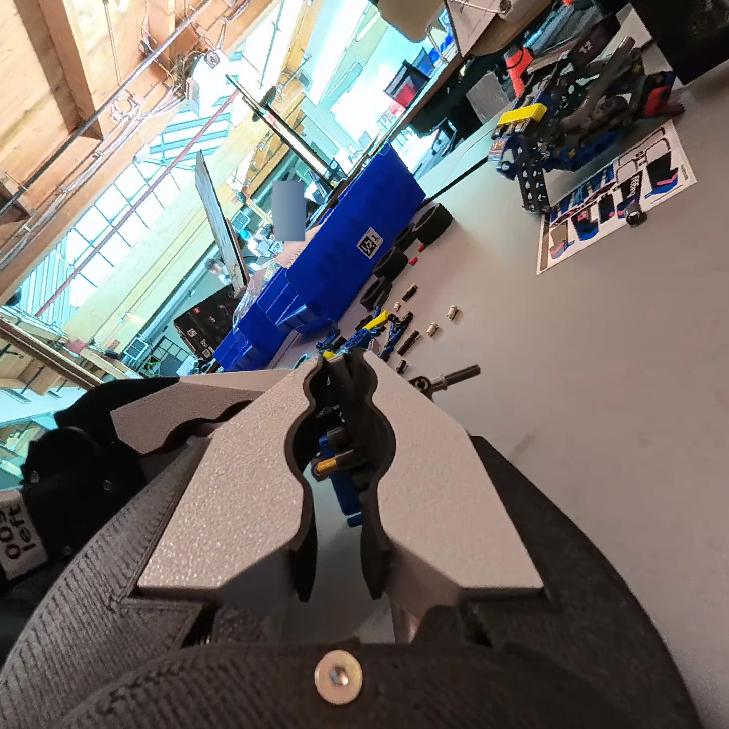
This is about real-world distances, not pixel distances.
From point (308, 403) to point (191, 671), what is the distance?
65 millimetres

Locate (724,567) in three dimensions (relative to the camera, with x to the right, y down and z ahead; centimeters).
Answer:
(8.6, 5.0, 10.0)

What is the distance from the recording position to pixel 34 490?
184 millimetres

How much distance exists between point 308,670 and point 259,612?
0.076 feet

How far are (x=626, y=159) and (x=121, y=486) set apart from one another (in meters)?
0.34

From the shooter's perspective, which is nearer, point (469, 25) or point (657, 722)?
point (657, 722)

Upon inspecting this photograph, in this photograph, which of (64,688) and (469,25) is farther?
(469,25)

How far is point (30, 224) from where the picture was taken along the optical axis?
433.4 cm

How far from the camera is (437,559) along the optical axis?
6.6cm

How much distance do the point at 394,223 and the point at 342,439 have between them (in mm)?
576

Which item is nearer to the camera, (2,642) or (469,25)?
(2,642)

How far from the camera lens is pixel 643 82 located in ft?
0.91

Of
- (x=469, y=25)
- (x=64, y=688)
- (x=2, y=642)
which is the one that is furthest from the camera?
(x=469, y=25)

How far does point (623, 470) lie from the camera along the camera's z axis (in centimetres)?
13.6

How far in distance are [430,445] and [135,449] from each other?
15.1cm

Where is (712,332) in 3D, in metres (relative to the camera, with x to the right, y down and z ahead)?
(0.117, -0.010, 0.147)

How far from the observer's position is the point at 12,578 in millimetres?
159

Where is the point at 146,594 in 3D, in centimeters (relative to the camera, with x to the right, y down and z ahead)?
(-3.4, 3.6, 5.8)

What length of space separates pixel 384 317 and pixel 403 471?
351 millimetres

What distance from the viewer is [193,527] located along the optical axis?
6.9cm

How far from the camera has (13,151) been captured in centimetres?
390.8

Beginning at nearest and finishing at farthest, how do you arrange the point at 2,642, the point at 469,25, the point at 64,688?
the point at 64,688 → the point at 2,642 → the point at 469,25

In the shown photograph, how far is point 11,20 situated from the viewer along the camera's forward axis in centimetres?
315.3
